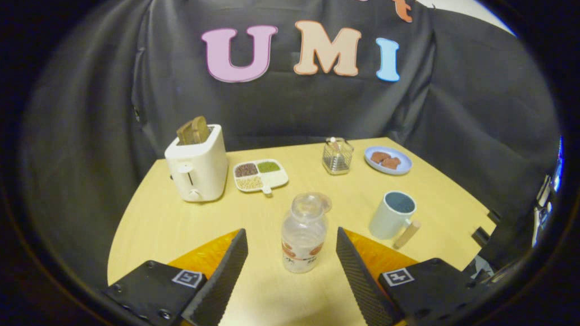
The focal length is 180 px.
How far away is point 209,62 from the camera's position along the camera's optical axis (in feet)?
1.945

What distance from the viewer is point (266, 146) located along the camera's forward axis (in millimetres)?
882

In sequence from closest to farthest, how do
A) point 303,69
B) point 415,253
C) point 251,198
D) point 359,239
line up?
point 359,239
point 415,253
point 251,198
point 303,69

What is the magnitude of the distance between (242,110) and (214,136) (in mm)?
366

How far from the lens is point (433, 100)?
0.920m

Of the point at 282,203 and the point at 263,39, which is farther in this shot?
the point at 263,39

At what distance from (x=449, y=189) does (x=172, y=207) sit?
92.2 centimetres

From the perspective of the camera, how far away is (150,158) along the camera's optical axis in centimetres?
67.8

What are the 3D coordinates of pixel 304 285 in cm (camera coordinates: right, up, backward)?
(2.2, -24.7, -25.3)

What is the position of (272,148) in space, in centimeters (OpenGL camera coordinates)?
(-7.1, 6.4, -72.6)

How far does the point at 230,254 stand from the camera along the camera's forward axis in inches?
3.89

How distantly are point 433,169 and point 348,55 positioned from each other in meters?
0.724

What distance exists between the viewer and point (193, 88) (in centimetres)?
63.3

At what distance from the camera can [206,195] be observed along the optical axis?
422 mm

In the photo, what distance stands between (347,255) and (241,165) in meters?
0.510

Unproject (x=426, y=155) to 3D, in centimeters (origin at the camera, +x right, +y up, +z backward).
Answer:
(97.3, 5.8, -105.8)

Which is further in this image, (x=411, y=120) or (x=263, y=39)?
(x=411, y=120)

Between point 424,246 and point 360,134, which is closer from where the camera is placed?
point 424,246

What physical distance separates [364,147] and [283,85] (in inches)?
19.21

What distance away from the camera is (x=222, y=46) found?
0.569 m

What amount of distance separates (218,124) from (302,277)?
73.0 centimetres

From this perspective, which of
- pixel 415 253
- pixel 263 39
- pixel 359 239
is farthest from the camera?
pixel 263 39

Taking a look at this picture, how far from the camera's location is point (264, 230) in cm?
37.0
